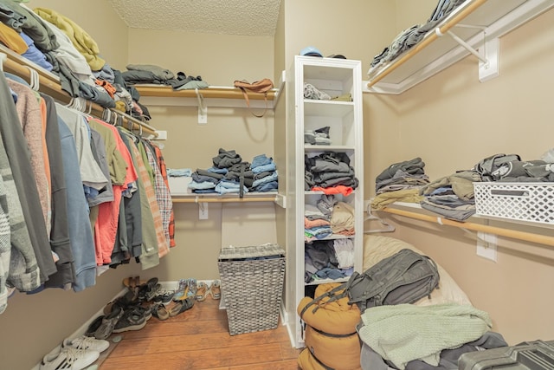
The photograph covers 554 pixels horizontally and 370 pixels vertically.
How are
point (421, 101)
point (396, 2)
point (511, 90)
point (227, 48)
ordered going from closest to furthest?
point (511, 90) < point (421, 101) < point (396, 2) < point (227, 48)

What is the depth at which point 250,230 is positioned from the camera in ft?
6.72

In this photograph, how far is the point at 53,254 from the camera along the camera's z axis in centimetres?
72

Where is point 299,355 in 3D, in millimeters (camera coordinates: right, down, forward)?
(131, 1012, 1302)

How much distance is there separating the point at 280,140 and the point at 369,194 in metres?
0.84

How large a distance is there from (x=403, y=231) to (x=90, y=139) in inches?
78.0

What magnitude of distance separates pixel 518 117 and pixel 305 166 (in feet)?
3.30

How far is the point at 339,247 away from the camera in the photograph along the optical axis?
1434 millimetres

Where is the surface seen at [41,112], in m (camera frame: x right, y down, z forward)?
(-0.81, -0.25, 0.75)

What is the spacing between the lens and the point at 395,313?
2.93 ft

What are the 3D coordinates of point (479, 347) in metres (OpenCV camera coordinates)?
(0.73, 0.58, 0.79)

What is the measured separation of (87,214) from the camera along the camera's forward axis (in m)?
0.86

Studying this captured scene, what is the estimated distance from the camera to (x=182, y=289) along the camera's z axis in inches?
78.6

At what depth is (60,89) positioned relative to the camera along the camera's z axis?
97 cm

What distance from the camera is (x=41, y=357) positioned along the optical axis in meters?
1.18

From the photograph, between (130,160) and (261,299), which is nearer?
(130,160)

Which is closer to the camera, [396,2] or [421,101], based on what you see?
[421,101]

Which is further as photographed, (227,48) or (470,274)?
(227,48)

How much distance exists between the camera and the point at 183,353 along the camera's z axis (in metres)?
1.35

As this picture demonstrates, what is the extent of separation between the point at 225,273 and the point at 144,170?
0.85 metres

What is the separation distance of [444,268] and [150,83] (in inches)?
99.5

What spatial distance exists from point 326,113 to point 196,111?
1.26 meters

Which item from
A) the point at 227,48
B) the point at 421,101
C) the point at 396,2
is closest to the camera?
the point at 421,101
